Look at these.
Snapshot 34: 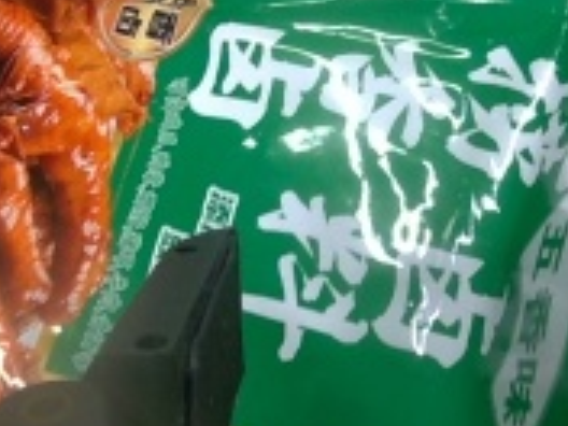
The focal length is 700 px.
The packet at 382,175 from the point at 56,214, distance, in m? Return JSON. {"result_m": 0.068}
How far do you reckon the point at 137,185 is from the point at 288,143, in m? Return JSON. {"result_m": 0.032}
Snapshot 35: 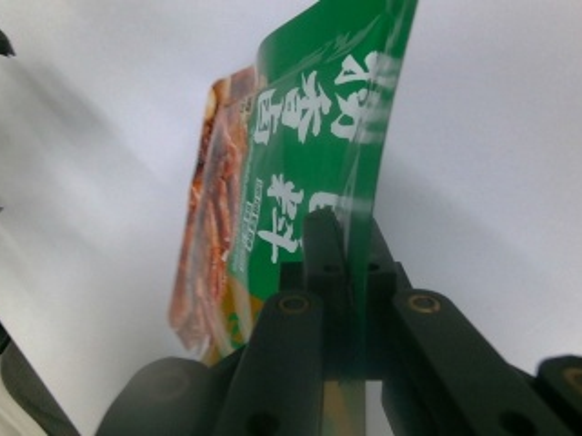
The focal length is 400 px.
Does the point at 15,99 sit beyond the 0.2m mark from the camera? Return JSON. {"result": true}
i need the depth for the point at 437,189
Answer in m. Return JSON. {"result_m": 0.213}
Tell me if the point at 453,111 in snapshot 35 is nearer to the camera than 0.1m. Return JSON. {"result": false}
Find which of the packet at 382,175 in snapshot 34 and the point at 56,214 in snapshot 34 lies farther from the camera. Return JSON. {"result": "point at 56,214 in snapshot 34"}
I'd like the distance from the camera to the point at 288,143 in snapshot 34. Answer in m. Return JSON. {"result_m": 0.135}
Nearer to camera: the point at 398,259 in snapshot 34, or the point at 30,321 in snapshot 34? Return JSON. {"result": "point at 398,259 in snapshot 34"}
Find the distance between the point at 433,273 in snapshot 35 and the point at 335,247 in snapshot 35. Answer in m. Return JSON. {"result_m": 0.138}
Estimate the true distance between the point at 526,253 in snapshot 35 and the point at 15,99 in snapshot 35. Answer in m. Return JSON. {"result_m": 0.365}
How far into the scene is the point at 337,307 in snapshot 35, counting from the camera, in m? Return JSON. {"result_m": 0.084}
